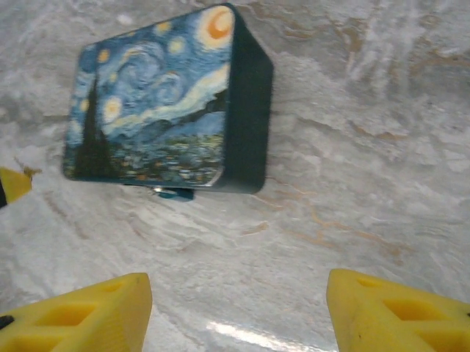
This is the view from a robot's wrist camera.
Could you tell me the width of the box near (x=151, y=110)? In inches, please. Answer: 7.2 inches.
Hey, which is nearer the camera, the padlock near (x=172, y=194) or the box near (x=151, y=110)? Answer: The box.
